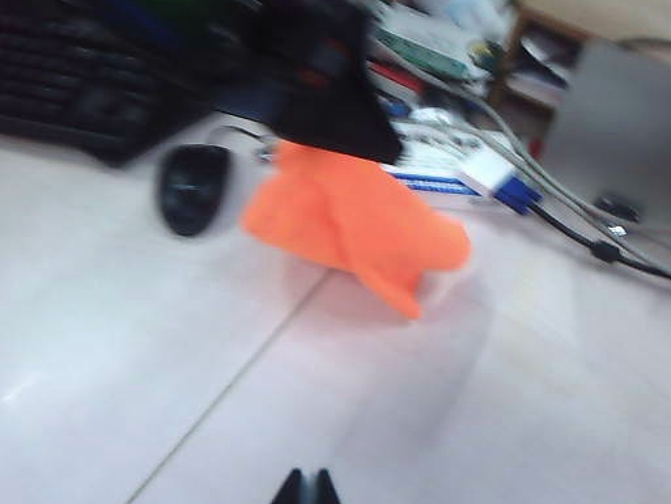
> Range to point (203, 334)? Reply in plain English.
Measured from the camera, point (203, 334) is 47.2 cm away.
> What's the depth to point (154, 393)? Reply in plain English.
Point (154, 393) lies at roughly 43.9 cm from the camera.
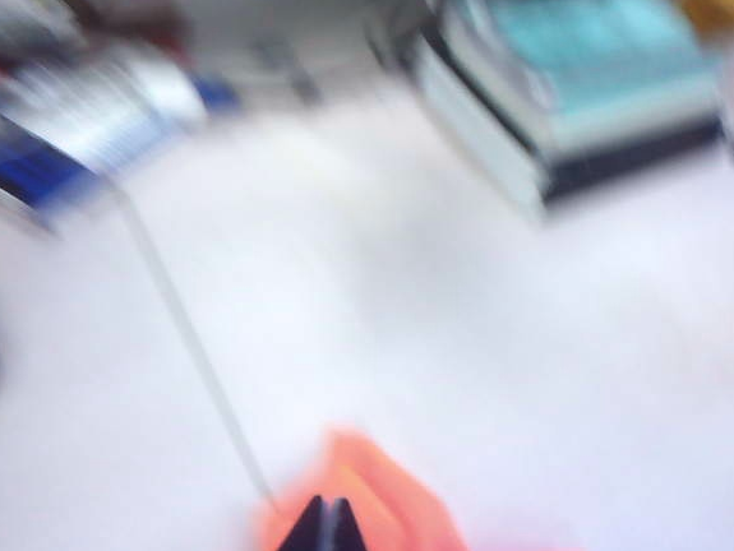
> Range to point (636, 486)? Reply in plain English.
Measured from the camera, point (636, 486) is 40.5 cm away.
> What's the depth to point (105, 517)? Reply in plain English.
Point (105, 517) lies at roughly 33.8 cm from the camera.
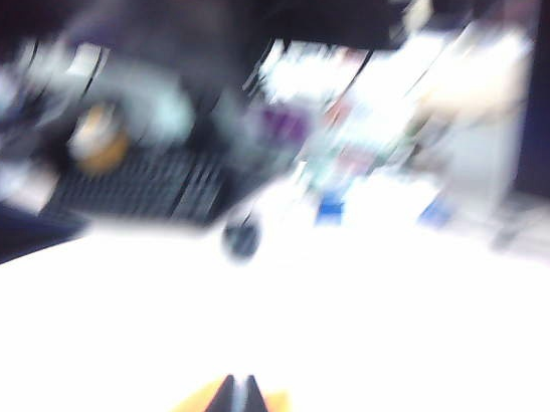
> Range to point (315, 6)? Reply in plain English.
Measured from the camera, point (315, 6) is 73.6 cm away.
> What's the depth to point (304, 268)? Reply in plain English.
Point (304, 268) lies at roughly 65.8 cm from the camera.
